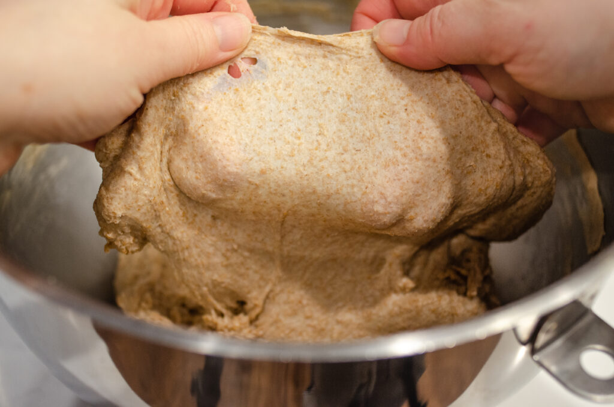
**Question:** Pick the nearer of the surface at (x=38, y=67) and the surface at (x=470, y=149). Answer in a sentence.
**Answer:** Depth-wise, of the surface at (x=38, y=67) and the surface at (x=470, y=149), the nearer is the surface at (x=38, y=67).

**Question:** Work out how far the surface at (x=213, y=250) is from the camera's viewpoint. Answer in a sentence.
**Answer:** The depth of the surface at (x=213, y=250) is 27.6 cm.

**Question:** At what distance from the camera does the whole wheat dough located at (x=312, y=195) appear? Answer in a sentence.
**Answer:** By my estimate, the whole wheat dough located at (x=312, y=195) is 25.5 cm from the camera.

**Question:** For this image, determine the depth of the surface at (x=390, y=142). Answer in a sentence.
**Answer:** Along the camera's viewing axis, the surface at (x=390, y=142) is 25.6 cm out.

